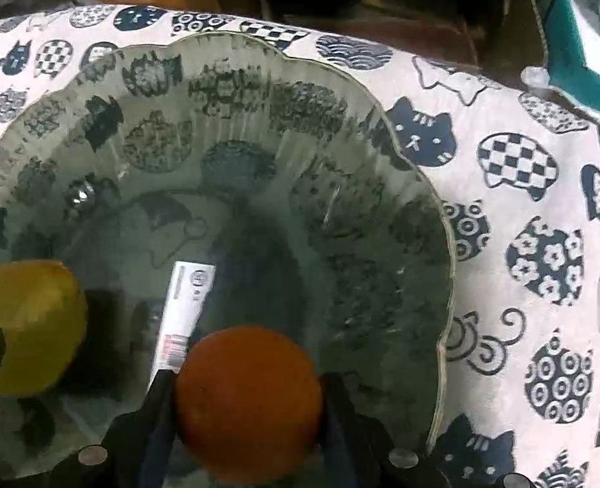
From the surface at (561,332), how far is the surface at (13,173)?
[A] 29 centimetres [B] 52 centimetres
[A]
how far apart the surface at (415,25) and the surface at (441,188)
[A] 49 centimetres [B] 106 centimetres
[A]
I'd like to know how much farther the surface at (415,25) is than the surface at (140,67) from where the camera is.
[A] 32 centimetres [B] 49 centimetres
[A]
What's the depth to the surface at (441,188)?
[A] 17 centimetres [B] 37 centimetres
[A]
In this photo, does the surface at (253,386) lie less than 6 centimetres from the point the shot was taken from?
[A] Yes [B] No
[B]
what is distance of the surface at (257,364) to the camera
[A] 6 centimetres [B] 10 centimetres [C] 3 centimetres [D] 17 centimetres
[B]
